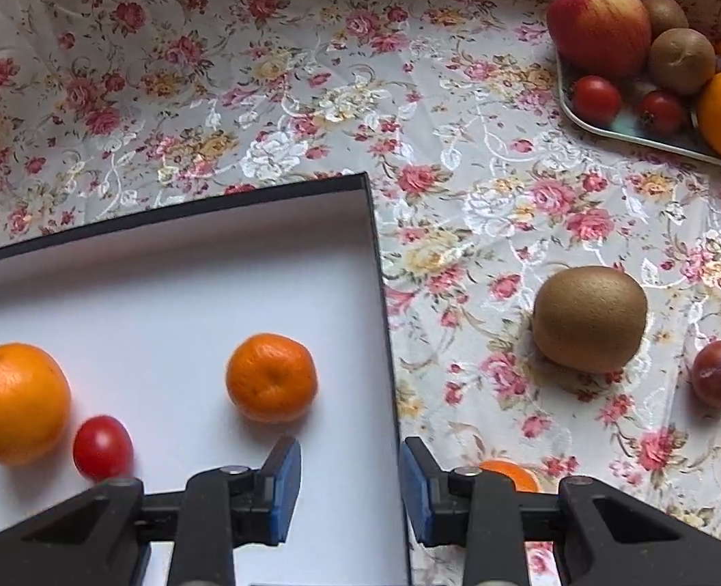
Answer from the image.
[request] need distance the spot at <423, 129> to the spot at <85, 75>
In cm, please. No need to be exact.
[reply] 27
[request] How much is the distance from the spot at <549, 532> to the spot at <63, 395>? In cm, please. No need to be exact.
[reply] 25
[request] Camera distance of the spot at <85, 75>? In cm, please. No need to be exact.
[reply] 34
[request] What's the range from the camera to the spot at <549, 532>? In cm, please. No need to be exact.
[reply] 8
